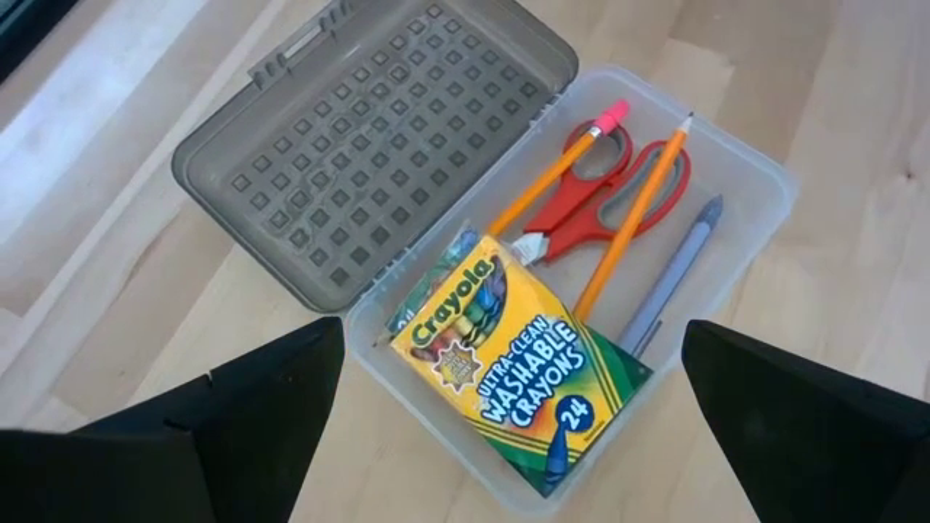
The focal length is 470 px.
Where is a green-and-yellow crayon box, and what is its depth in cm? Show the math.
Pixel: (538, 379)
Endpoints: (434, 295), (599, 435)
Size in the image = sqrt((599 - 434)^2 + (435 - 295)^2) = 216 px
True size: about 9.6 cm
Depth = focal length * true size / size in the image = 470 * 9.6 / 216 = 20.9 cm
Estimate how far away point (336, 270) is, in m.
0.277
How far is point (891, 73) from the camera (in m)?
0.300
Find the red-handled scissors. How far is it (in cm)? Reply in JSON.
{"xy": [567, 224], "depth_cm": 27.0}
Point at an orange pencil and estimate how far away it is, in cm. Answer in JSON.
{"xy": [618, 246], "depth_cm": 24.5}
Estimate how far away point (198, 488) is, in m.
0.061
